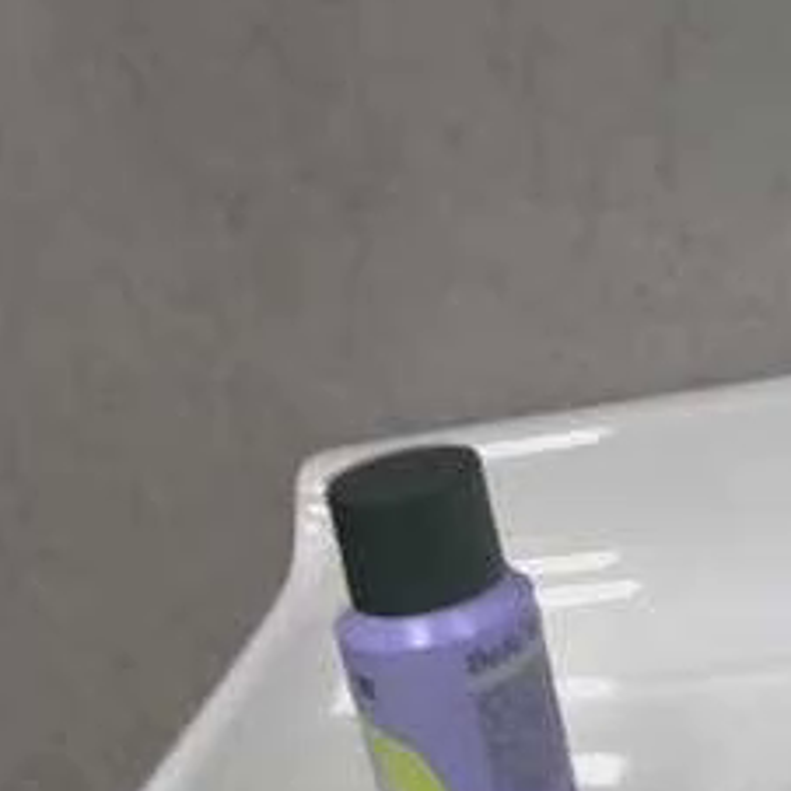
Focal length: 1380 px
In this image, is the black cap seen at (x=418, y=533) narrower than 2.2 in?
Yes.
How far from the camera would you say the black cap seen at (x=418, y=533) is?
I'd estimate 26.8 cm.
